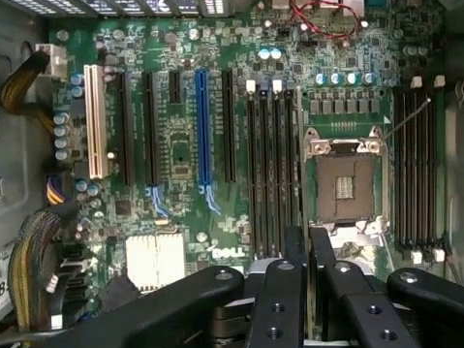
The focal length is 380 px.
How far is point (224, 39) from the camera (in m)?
0.310
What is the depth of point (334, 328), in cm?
9.8
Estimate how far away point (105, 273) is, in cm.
30.9
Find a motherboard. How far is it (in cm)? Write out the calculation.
Location: (210, 135)
Endpoints: (56, 152), (442, 130)
Size in the image = sqrt((442 - 56)**2 + (152 - 130)**2) = 387 px
Real size ~ 31.9 cm
Depth = focal length * real size / size in the image = 380 * 31.9 / 387 = 31.3 cm
